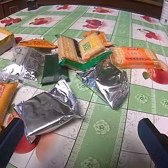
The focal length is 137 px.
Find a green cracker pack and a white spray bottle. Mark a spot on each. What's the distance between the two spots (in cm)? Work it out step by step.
Green cracker pack: pixel (83, 53), depth ~ 26.4 cm
White spray bottle: pixel (166, 8), depth ~ 43.2 cm
Difference across the image ~ 43.2 cm
Depth difference = 43.2 - 26.4 = 16.8 cm
Total distance = sqrt(difference across the image**2 + depth difference**2) = sqrt(43.2**2 + 16.8**2) = 46.4 cm
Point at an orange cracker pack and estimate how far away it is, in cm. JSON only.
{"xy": [134, 57], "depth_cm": 26.3}
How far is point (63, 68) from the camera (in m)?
0.26
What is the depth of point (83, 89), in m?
0.23
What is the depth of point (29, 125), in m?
0.16
